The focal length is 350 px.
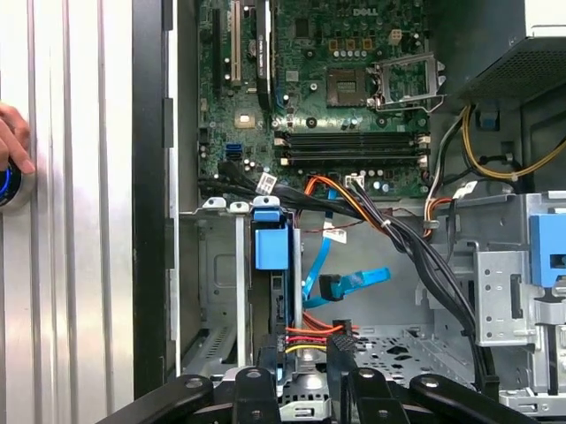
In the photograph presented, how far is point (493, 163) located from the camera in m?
0.381

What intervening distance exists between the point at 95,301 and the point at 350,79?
37.0cm

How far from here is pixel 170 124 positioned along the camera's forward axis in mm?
220

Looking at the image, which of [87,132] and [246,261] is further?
[87,132]

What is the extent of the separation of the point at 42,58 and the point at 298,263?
1.270ft

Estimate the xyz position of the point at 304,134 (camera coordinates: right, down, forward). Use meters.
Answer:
(0.025, -0.084, 0.364)

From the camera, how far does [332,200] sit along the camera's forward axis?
0.323 m

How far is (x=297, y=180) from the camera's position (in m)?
0.372

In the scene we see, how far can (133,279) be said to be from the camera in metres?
0.212

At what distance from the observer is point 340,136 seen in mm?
366

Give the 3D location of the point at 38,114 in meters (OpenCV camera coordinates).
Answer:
(-0.275, -0.116, 0.394)

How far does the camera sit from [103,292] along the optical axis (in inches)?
15.26

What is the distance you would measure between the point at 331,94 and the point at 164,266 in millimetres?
257

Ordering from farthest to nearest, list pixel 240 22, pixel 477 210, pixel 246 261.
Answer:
pixel 240 22 → pixel 477 210 → pixel 246 261

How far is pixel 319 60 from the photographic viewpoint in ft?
1.233

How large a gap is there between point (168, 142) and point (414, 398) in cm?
18.9

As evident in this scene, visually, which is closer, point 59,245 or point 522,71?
point 522,71

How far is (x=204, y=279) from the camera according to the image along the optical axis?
382mm

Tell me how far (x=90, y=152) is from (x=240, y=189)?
200 mm

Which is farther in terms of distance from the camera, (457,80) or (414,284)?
(414,284)

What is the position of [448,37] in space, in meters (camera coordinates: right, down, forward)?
(0.163, -0.174, 0.338)

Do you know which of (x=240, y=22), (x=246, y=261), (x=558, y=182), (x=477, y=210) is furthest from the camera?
(x=240, y=22)

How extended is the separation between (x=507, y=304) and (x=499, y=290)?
1.1 cm
